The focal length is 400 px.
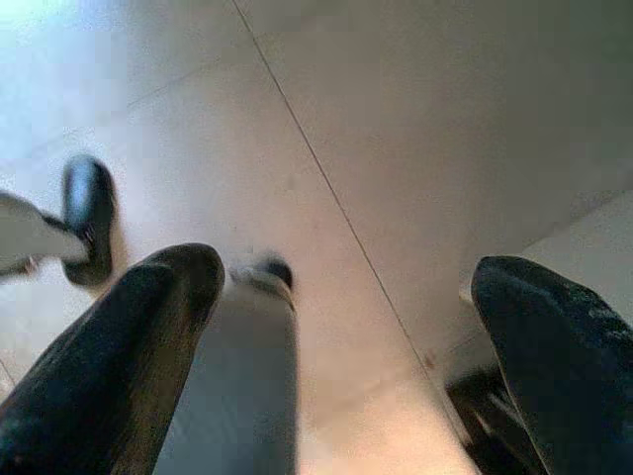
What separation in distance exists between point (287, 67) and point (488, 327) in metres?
0.58

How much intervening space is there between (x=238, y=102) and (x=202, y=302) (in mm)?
564

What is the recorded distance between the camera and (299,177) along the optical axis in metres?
0.62

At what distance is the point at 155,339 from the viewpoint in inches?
2.57

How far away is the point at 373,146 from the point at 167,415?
1.916ft

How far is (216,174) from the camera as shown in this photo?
2.015 feet

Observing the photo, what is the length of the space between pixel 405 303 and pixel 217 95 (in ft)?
1.44

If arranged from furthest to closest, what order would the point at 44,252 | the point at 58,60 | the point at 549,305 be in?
1. the point at 58,60
2. the point at 44,252
3. the point at 549,305

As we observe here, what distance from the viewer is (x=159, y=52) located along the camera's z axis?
1.939ft

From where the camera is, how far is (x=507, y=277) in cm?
8.5

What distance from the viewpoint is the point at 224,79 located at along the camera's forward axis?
600mm

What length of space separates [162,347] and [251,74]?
0.60m

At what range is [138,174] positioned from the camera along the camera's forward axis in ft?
2.00

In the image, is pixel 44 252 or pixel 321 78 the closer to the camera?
pixel 44 252

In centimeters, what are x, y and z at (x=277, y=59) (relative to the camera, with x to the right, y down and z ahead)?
(-5.7, -26.3, 60.1)

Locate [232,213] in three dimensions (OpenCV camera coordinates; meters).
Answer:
(-0.128, -0.033, 0.621)

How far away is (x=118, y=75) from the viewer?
0.59 meters

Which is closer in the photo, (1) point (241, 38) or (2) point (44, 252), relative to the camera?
(2) point (44, 252)

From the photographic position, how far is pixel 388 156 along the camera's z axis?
2.048 ft

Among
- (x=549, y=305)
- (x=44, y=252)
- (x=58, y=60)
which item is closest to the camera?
(x=549, y=305)

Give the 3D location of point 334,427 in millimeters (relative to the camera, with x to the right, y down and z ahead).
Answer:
(33, 324, 668)

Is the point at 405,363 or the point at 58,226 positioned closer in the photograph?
the point at 58,226

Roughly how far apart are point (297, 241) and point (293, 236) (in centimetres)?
1.1
